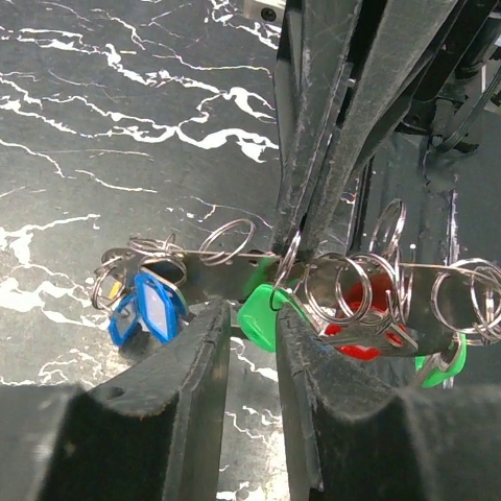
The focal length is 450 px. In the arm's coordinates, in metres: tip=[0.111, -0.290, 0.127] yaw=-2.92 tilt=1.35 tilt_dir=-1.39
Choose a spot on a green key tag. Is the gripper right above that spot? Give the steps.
Green key tag: pixel (258, 317)
Going straight down, the gripper lands at: (250, 308)
Error right in the picture ≈ 0.004 m
Error up in the picture ≈ -0.002 m
Picture right, in the arm's axes = (cos(yaw), sin(yaw)) = (cos(-2.92), sin(-2.92)) = (-0.976, -0.220)
Picture up, in the arm's axes = (-sin(yaw), cos(yaw)) = (0.220, -0.976)
Move = error right × picture right + error up × picture up = 0.004 × (-0.976, -0.220) + (-0.002) × (0.220, -0.976) = (-0.004, 0.001) m
Goal = tip + move = (0.111, -0.290) + (-0.004, 0.001) = (0.107, -0.289) m
Length of the move = √((-0.004)² + 0.001²) = 0.004 m
Lined up (within 0.02 m)? 0.004 < 0.02, so yes
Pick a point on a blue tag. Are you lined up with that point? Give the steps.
Blue tag: pixel (123, 320)
Going straight down, the gripper lands at: (250, 308)
Error right in the picture ≈ -0.053 m
Error up in the picture ≈ 0.025 m (measured parallel to the ground, though from here the point appears below the landing spot)
Picture right, in the arm's axes = (cos(yaw), sin(yaw)) = (cos(-2.92), sin(-2.92)) = (-0.976, -0.220)
Picture up, in the arm's axes = (-sin(yaw), cos(yaw)) = (0.220, -0.976)
Move = error right × picture right + error up × picture up = -0.053 × (-0.976, -0.220) + 0.025 × (0.220, -0.976) = (0.057, -0.013) m
Goal = tip + move = (0.111, -0.290) + (0.057, -0.013) = (0.168, -0.303) m
Length of the move = √(0.057² + (-0.013)²) = 0.058 m
Lined up (within 0.02 m)? 0.058 ≥ 0.02, so no
